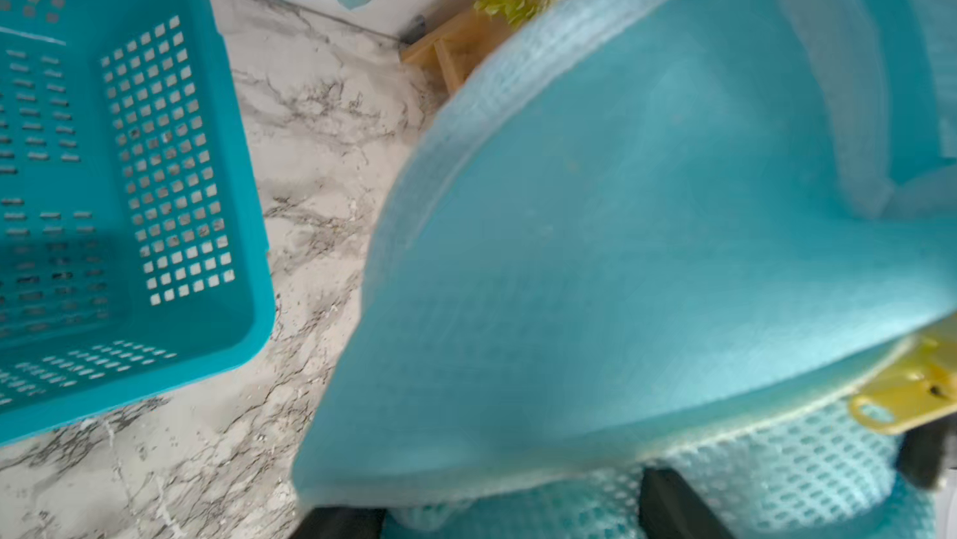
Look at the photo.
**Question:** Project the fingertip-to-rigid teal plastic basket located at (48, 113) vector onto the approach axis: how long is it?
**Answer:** The rigid teal plastic basket: 9.0 inches.

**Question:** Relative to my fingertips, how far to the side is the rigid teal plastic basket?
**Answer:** It comes to 11.8 inches to the left.

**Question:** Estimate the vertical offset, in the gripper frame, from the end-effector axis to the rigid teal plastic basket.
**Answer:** Offset is 1.2 inches up.

